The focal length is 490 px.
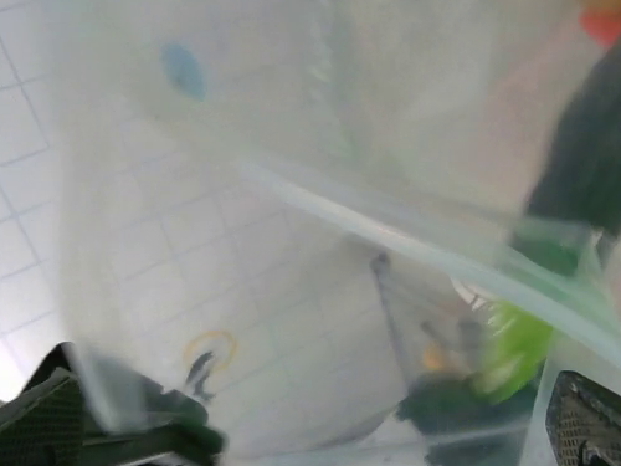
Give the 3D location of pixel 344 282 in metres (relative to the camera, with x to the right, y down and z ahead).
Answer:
(0.055, 0.079, 0.786)

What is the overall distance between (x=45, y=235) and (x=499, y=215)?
20.84 inches

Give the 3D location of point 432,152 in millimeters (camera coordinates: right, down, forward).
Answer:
(133, -88, 529)

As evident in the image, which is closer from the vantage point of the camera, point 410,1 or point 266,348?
point 410,1

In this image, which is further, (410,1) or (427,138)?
(427,138)

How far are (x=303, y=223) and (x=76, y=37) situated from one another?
15.15 inches

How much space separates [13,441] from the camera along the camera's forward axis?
7.4cm

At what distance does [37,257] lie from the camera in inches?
23.67

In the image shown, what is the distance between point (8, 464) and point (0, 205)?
23.64 inches

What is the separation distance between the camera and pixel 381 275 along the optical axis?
78.7 cm

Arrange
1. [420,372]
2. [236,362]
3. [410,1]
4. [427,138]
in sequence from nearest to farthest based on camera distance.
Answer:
[410,1], [427,138], [236,362], [420,372]

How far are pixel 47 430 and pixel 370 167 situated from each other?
619 millimetres

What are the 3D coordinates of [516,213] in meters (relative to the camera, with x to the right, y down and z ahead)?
(0.187, -0.018, 0.443)

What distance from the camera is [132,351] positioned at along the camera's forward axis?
0.670 meters

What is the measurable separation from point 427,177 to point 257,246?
27.7 centimetres

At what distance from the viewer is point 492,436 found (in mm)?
456

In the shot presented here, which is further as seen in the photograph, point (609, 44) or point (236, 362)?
point (236, 362)

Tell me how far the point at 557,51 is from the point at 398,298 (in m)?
0.484

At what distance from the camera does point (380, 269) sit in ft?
2.570

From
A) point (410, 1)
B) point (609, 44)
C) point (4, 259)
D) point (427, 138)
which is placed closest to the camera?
point (609, 44)

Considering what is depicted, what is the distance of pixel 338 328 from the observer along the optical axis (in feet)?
2.621

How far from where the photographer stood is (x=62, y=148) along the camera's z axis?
586 millimetres

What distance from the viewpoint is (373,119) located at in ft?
2.019
